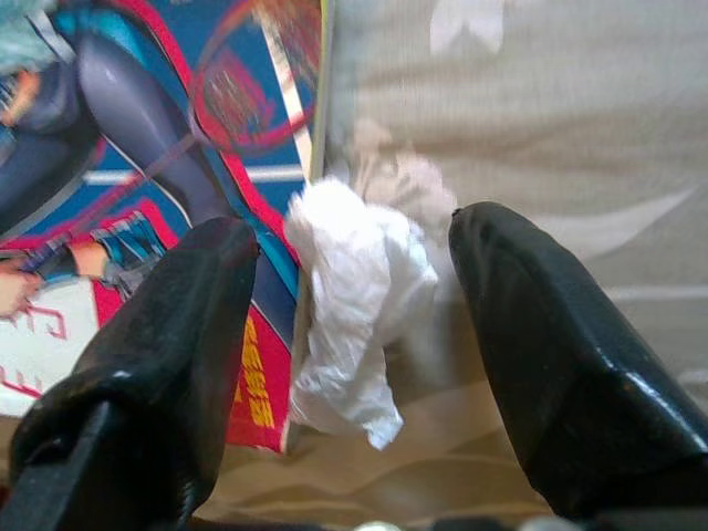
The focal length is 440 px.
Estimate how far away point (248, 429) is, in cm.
11.7
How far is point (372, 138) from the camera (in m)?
0.112
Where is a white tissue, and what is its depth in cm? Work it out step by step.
Pixel: (362, 251)
Endpoints: (359, 198), (366, 433)
Size in the image = √((366 − 359)² + (433 − 198)²) = 235 px
Actual size ≈ 5.0 cm
Depth = focal length × actual size / size in the image = 440 × 5.0 / 235 = 9.4 cm
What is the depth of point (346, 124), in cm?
11.1
